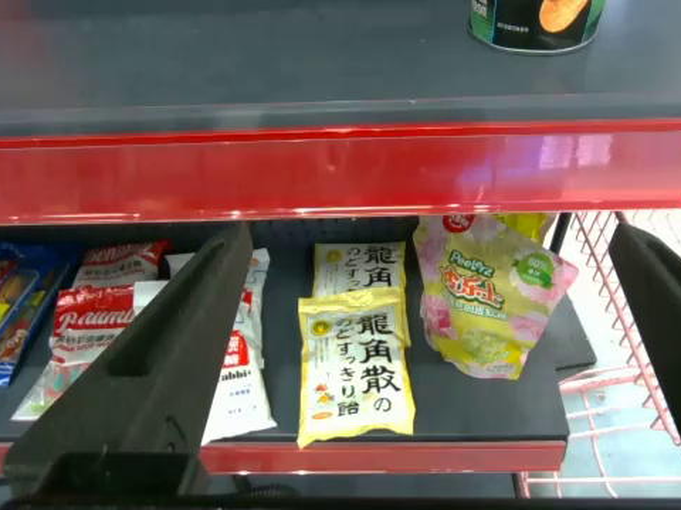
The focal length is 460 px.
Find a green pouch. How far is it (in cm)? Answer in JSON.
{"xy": [487, 305], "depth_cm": 46.1}
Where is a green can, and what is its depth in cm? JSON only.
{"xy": [536, 21], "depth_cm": 22.0}
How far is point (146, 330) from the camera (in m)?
0.083
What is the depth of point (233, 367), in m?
0.498
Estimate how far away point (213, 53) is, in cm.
24.1
